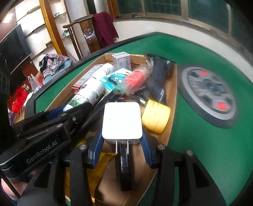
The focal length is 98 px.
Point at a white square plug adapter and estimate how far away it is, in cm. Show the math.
Position in the image: (122, 122)
Edge pixels: (102, 125), (141, 124)
Span in pixels = sqrt((141 - 102)^2 + (125 - 124)^2) = 39 px
Real span ≈ 4.5 cm
Distance from the camera = focal length * real span / span in pixels = 98 * 4.5 / 39 = 11.3 cm
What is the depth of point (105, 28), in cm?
76.0
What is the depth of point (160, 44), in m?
0.36
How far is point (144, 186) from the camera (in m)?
0.07
